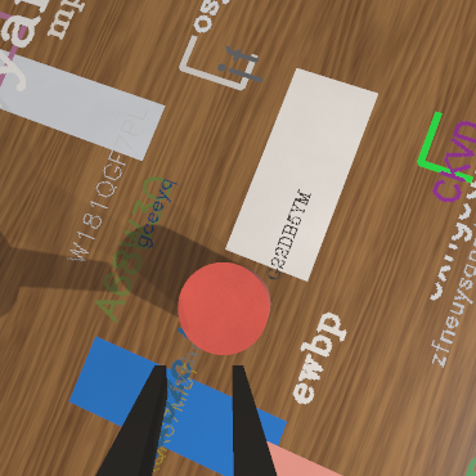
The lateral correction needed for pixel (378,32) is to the right.
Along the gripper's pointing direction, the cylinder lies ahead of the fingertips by 1.4 inches.
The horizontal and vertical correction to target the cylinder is 0.3 inches to the right and 0.4 inches up.
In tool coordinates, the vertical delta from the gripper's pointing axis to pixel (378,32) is 5.2 inches up.
